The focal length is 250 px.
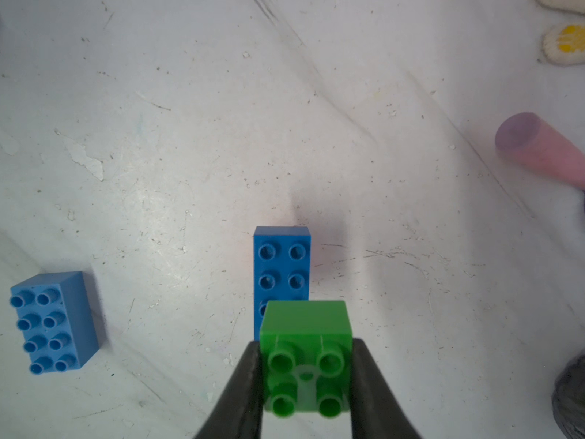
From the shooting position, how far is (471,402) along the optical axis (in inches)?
9.33

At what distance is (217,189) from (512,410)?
34.6cm

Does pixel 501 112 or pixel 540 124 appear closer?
pixel 540 124

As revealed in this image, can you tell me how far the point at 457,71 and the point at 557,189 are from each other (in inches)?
5.06

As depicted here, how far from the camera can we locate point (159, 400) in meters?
0.221

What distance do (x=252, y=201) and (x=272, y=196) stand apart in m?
0.016

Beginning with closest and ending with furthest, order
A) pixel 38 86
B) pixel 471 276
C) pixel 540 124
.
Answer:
pixel 540 124 < pixel 38 86 < pixel 471 276

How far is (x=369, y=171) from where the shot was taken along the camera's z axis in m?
0.187

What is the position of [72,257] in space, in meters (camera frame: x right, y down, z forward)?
(-0.163, 0.026, 0.193)

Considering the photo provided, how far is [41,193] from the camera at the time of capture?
0.597 feet

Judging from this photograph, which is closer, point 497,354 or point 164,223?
point 164,223

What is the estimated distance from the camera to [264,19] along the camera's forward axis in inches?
6.44

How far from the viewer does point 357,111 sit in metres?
0.177

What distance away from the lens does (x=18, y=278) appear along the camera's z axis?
195 millimetres

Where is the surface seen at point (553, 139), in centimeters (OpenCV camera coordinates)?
(17.1, -4.9, 15.2)

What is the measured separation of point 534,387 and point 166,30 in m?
0.428

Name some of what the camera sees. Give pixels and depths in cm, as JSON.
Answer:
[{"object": "loose blue brick", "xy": [54, 323], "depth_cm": 18.2}, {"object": "green brick", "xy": [305, 323], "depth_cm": 8.9}]

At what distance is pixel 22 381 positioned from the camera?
21.3 centimetres
